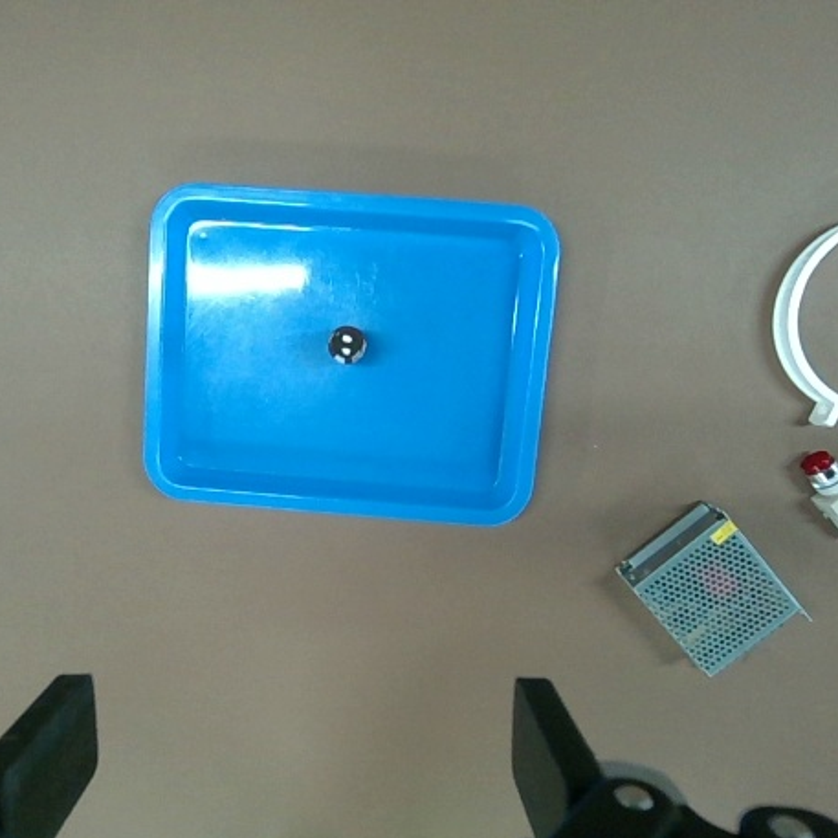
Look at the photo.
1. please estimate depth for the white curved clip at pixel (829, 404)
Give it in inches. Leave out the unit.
23.3
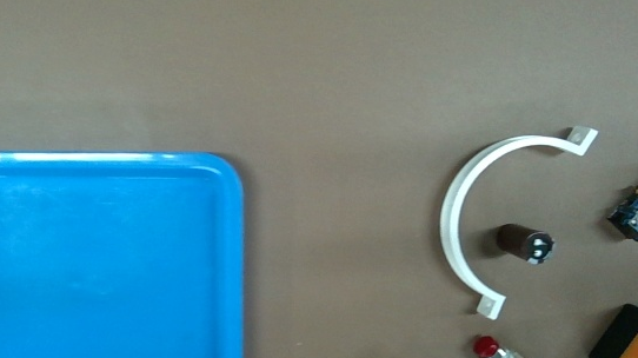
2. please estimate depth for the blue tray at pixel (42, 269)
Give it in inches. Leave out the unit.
17.7
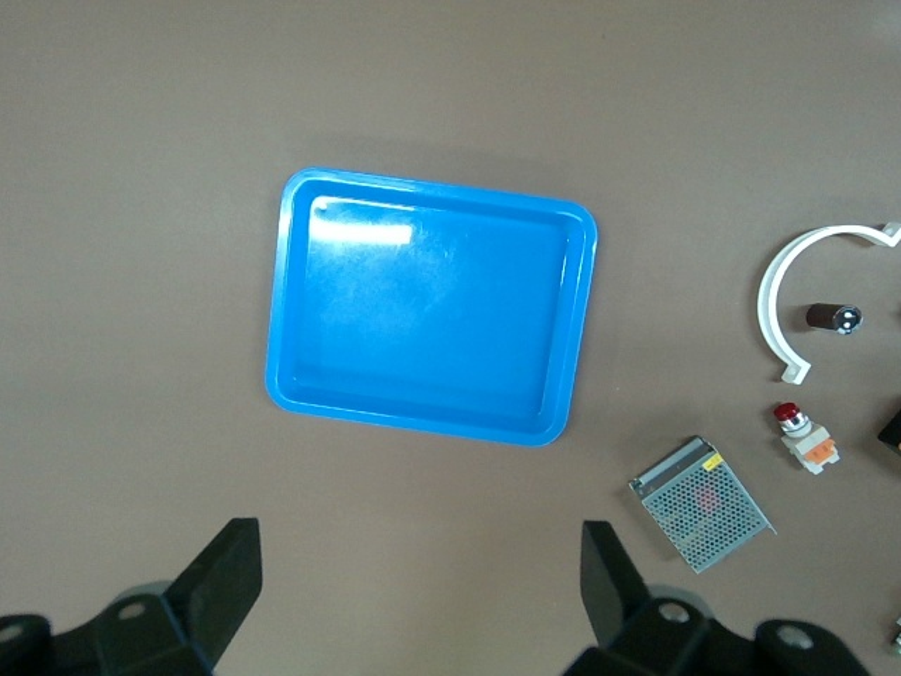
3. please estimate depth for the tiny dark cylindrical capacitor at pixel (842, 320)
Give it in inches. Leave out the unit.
21.8
